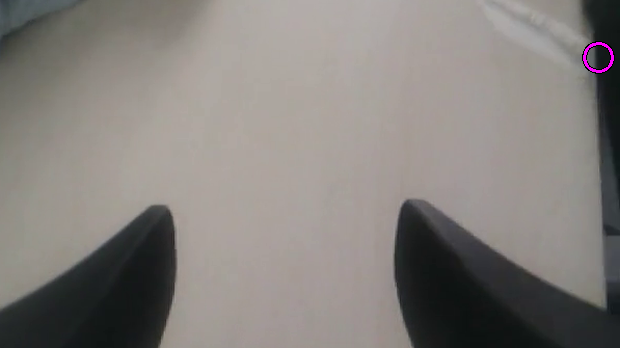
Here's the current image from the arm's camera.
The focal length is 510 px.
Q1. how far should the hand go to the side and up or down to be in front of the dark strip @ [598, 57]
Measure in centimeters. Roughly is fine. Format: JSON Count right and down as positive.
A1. {"right_cm": 15, "down_cm": -2}

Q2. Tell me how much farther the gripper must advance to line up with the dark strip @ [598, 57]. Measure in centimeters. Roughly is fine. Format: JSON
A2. {"value_cm": 14}

